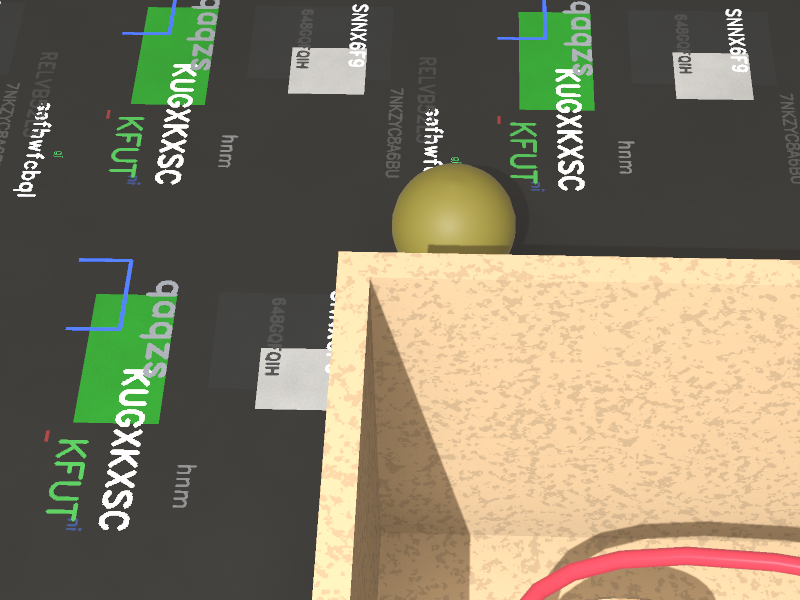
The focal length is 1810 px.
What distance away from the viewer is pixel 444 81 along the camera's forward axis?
929 millimetres

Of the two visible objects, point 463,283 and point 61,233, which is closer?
point 463,283

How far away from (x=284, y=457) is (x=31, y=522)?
0.362ft

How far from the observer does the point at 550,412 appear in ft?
2.247

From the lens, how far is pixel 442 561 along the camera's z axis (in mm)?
747

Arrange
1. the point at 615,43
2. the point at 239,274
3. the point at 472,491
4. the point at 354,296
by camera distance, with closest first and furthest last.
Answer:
the point at 354,296
the point at 472,491
the point at 239,274
the point at 615,43

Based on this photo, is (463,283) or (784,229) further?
(784,229)

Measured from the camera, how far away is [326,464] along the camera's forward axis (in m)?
0.578

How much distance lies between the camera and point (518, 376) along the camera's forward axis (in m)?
0.668

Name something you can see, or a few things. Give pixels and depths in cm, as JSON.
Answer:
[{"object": "ball", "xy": [454, 213], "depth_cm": 80.1}]

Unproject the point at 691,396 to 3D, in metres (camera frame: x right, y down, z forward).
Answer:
(0.108, 0.036, 0.674)

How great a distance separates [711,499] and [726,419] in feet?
0.183

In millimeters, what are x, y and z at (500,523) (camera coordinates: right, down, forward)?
(41, 92, 747)

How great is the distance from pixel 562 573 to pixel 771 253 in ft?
0.851

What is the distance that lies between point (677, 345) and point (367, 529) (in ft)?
0.423

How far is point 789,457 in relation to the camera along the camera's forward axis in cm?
70.2

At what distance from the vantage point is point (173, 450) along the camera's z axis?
0.788 meters

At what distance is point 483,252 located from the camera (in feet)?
2.649
